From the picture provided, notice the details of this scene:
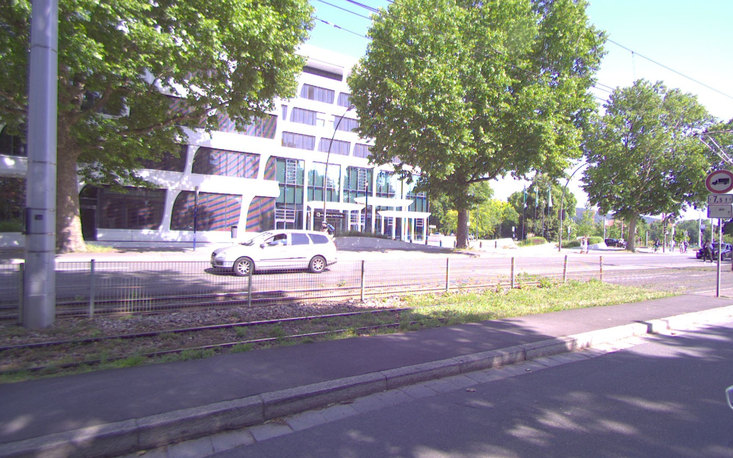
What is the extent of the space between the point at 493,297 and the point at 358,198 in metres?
44.6

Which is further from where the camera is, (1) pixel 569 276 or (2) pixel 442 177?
(2) pixel 442 177

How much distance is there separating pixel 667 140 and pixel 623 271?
3468 centimetres

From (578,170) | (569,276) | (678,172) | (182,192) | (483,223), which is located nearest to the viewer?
(569,276)

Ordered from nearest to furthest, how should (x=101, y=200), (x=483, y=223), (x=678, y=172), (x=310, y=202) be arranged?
1. (x=101, y=200)
2. (x=678, y=172)
3. (x=310, y=202)
4. (x=483, y=223)

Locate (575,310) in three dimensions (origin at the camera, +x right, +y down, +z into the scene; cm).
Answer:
(399, 149, 741)

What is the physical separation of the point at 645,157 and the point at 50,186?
5293cm

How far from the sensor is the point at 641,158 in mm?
42823

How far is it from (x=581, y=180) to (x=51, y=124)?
4934cm

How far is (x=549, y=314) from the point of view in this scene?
22.9ft

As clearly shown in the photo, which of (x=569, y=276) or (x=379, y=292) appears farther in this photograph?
(x=569, y=276)

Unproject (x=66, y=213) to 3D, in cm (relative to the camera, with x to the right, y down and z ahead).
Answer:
(-1384, -69, 1803)

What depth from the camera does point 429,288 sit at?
1097 centimetres

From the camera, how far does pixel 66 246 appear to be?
17811 millimetres

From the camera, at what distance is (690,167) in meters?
38.4

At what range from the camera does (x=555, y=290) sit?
10.2 meters

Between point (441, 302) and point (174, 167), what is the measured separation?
94.5 ft

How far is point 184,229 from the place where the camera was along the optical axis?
31044 millimetres

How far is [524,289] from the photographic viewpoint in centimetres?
1023

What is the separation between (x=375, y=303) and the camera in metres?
8.24

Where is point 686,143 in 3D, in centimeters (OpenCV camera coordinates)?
(3282, -846, 3997)

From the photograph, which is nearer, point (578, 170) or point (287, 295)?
point (287, 295)

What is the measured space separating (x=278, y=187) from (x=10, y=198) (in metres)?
17.8
